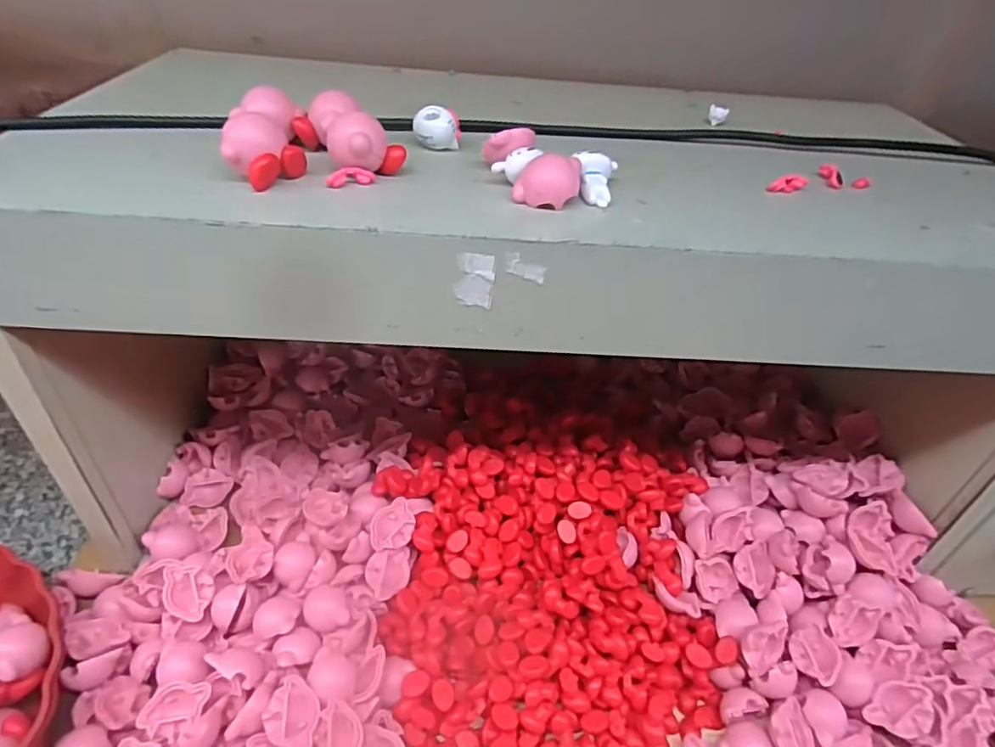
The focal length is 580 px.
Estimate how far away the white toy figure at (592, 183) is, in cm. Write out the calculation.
Endpoints: (596, 152), (596, 207)
True span ≈ 2.7 cm
Span in pixels = 207 − 152 = 55 px
Distance = focal length × true span ÷ span in pixels = 580 × 2.7 ÷ 55 = 28.5 cm
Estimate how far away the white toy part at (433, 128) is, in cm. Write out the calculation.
Endpoints: (412, 128), (459, 128)
True span ≈ 2.6 cm
Span in pixels = 459 − 412 = 47 px
Distance = focal length × true span ÷ span in pixels = 580 × 2.6 ÷ 47 = 32.1 cm
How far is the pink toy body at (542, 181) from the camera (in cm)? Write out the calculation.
Endpoints: (513, 185), (580, 184)
True span ≈ 3.3 cm
Span in pixels = √((580 − 513)² + (185 − 184)²) = 67 px
Distance = focal length × true span ÷ span in pixels = 580 × 3.3 ÷ 67 = 28.6 cm
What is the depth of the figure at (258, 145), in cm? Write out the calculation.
Endpoints: (231, 113), (294, 179)
True span ≈ 4.2 cm
Span in pixels = √((294 − 231)² + (179 − 113)²) = 91 px
Distance = focal length × true span ÷ span in pixels = 580 × 4.2 ÷ 91 = 26.8 cm
